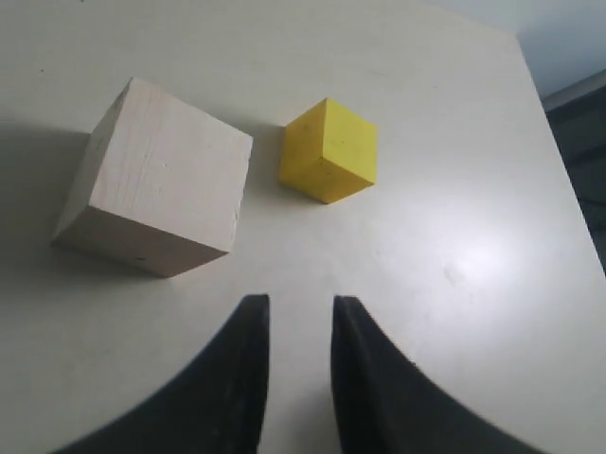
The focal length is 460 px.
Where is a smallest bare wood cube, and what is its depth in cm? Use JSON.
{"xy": [152, 205], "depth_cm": 24.3}
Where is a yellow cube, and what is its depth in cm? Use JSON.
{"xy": [329, 153], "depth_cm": 36.7}
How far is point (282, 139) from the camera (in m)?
0.42
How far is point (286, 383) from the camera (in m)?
0.35
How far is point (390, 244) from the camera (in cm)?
47.2
